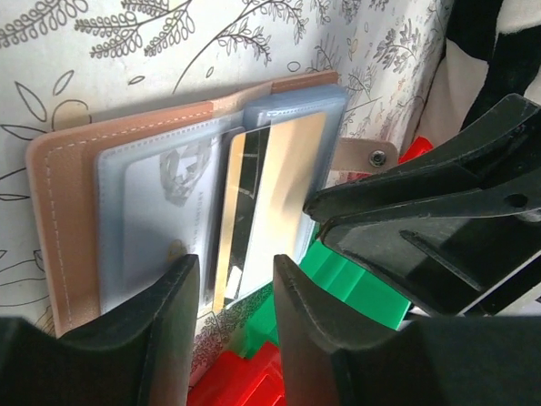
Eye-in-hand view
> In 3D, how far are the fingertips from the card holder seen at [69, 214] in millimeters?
67 mm
